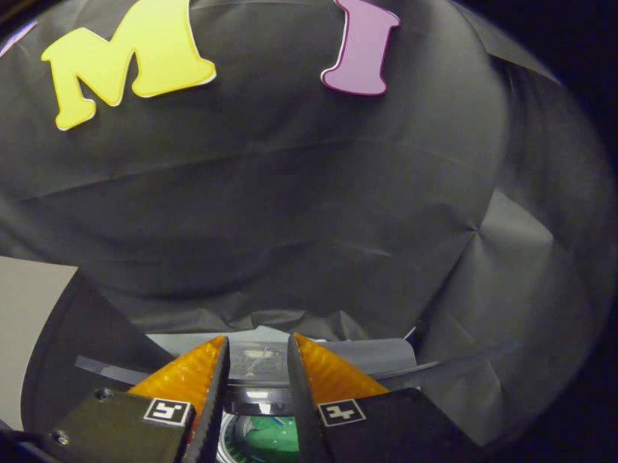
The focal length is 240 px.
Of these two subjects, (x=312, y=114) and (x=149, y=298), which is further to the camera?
(x=149, y=298)

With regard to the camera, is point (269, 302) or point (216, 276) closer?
point (216, 276)

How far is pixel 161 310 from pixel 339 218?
0.955 meters

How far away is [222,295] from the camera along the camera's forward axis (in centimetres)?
88.8

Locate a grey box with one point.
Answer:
(1, 332)

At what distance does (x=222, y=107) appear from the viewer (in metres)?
0.351

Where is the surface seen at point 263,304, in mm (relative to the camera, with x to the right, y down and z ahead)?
(-177, 340, 937)

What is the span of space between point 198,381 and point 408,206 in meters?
0.585

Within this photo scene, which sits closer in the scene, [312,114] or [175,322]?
[312,114]

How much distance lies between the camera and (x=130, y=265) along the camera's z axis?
2.108 ft

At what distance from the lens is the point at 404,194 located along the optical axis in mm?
546

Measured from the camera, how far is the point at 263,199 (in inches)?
21.08

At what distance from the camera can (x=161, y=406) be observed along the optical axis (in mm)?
49

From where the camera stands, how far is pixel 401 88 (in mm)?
377

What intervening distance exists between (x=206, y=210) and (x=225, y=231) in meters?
0.090

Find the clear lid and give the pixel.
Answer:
(258,362)

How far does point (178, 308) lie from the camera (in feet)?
3.113

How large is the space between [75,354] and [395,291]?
0.784 m

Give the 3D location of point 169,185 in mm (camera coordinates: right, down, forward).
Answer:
(-291, -119, 447)
